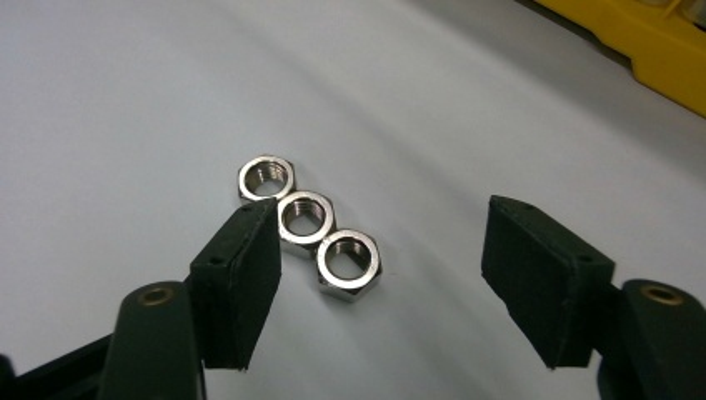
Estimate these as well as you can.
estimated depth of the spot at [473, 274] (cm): 13
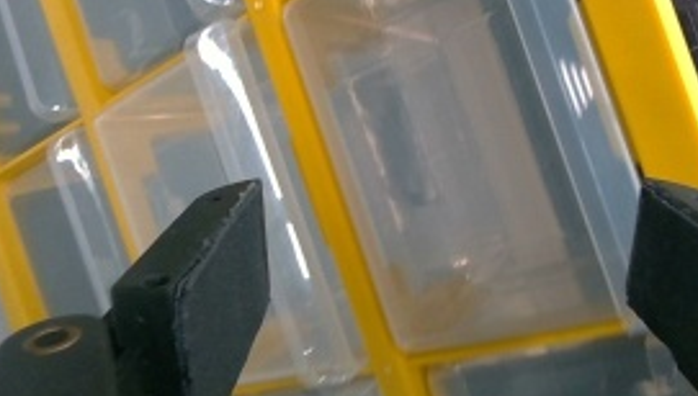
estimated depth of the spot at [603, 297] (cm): 14
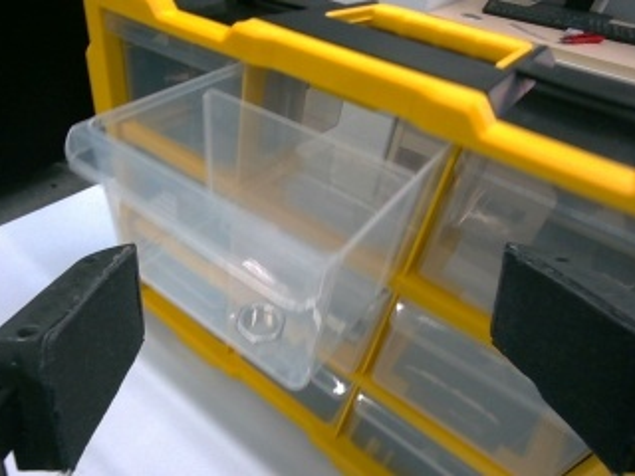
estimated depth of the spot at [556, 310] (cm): 8
